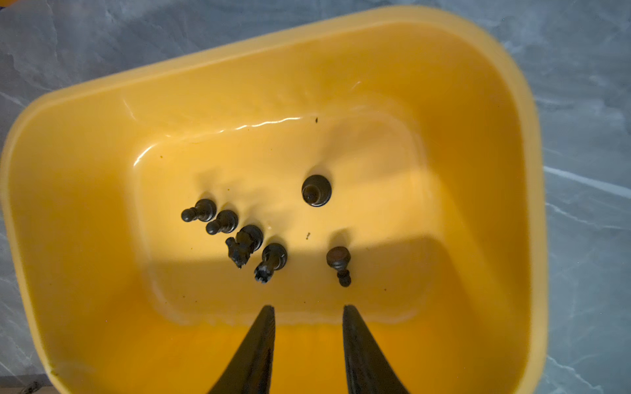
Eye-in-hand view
To come at the black pawn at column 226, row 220 from its side facing the gripper, should you approach it from its right or left, in the camera's view?
right
Someone who gets it right says the black pawn is on which side of the gripper in the camera view, right or left?
left
